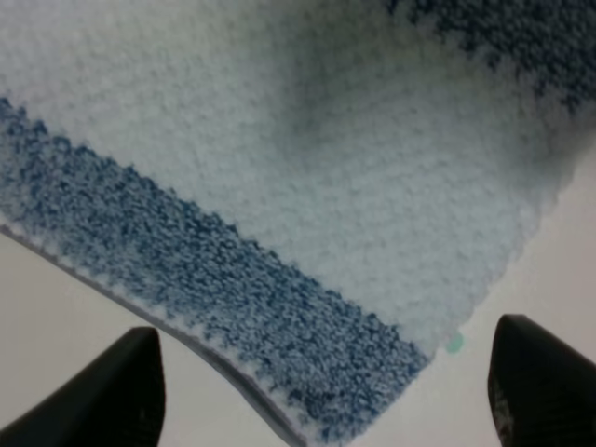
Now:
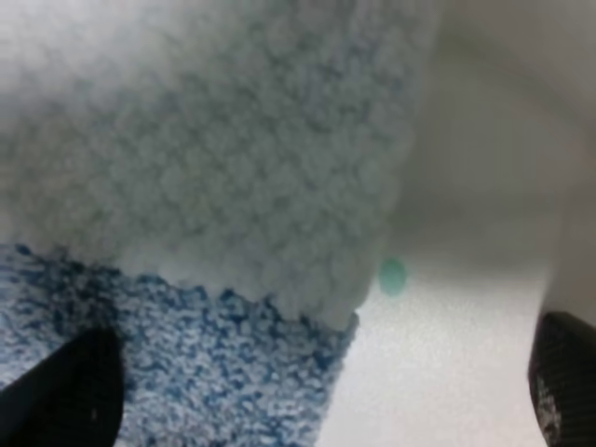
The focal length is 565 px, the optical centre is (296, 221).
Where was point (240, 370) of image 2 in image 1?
[362, 358]
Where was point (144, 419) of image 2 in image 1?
[287, 366]
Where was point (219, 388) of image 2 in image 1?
[342, 364]
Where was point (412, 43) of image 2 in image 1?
[521, 233]
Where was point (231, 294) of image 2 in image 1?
[371, 317]
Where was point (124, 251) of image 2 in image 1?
[325, 273]
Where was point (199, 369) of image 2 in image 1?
[335, 350]
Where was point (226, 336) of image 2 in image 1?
[360, 338]
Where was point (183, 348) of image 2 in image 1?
[331, 335]
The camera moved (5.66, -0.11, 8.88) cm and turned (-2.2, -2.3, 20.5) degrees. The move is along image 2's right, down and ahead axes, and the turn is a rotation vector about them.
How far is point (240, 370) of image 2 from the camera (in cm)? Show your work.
In image 1: (362, 358)
Lens distortion: small
With the camera's turn undone = (362, 358) rotated by (2.2, 2.3, -20.5) degrees = (424, 301)
Shift in x = 424 − 240 = 184 px
Pixels from centre = 424 − 296 = 128 px
Depth = (focal length × move right − pixels from centre × move ahead) ÷ shift = (565 × 5.66 − 128 × 8.88) ÷ 184 = (3197.9 − 1136.64) ÷ 184 = 2061.26 ÷ 184 = 11.2 cm
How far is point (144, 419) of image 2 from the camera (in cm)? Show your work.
In image 1: (287, 366)
Lens distortion: small
With the camera's turn undone = (287, 366) rotated by (2.2, 2.3, -20.5) degrees = (356, 334)
Shift in x = 356 − 144 = 212 px
Pixels from centre = 356 − 296 = 60 px
Depth = (focal length × move right − pixels from centre × move ahead) ÷ shift = (565 × 5.66 − 60 × 8.88) ÷ 212 = (3197.9 − 532.8) ÷ 212 = 2665.1 ÷ 212 = 12.6 cm
